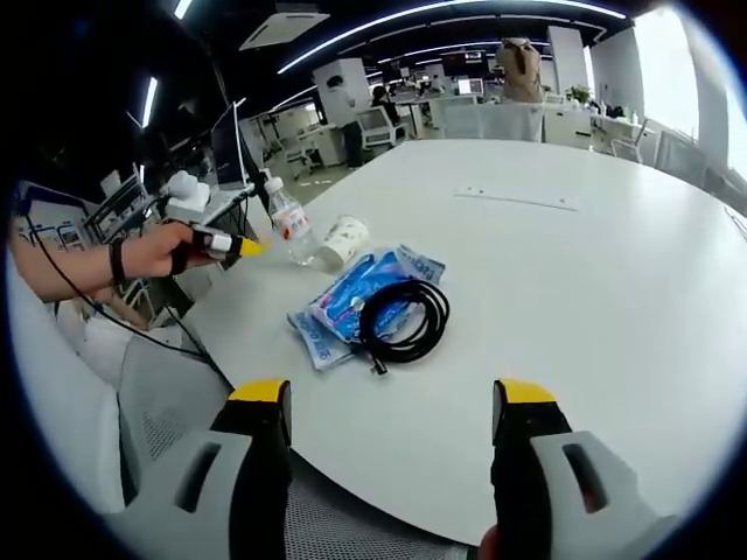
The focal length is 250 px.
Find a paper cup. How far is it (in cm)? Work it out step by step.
Position in the image: (346, 238)
Endpoints: (324, 263), (359, 221)
Apparent span = √((359 − 324)² + (263 − 221)²) = 55 px
Physical span ≈ 9.7 cm
Distance from the camera = focal length × physical span ÷ apparent span = 250 × 9.7 ÷ 55 = 44.1 cm
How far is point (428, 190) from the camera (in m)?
0.595
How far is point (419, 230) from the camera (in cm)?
46.4
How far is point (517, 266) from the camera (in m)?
0.330
